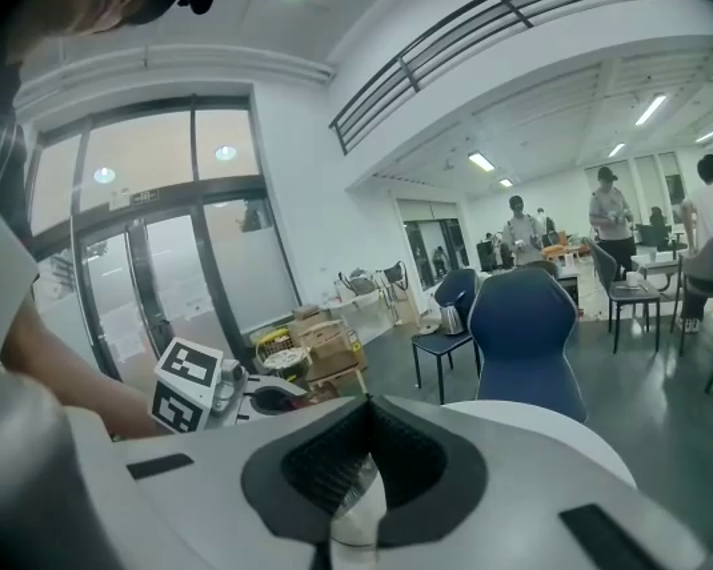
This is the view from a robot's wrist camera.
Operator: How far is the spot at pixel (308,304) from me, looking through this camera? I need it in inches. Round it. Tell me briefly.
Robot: The camera sees the spot at pixel (308,304) at a depth of 114 in.
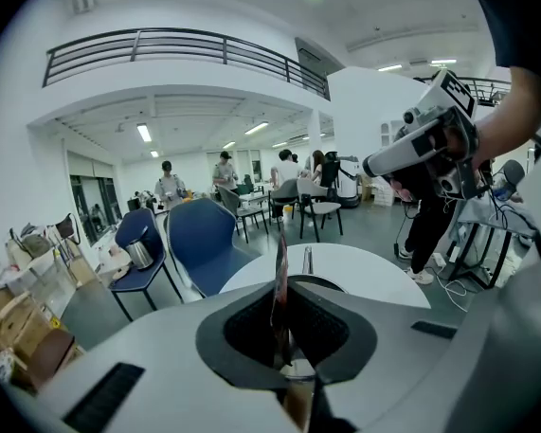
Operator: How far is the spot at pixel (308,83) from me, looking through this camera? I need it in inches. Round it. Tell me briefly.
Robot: The camera sees the spot at pixel (308,83) at a depth of 134 in.
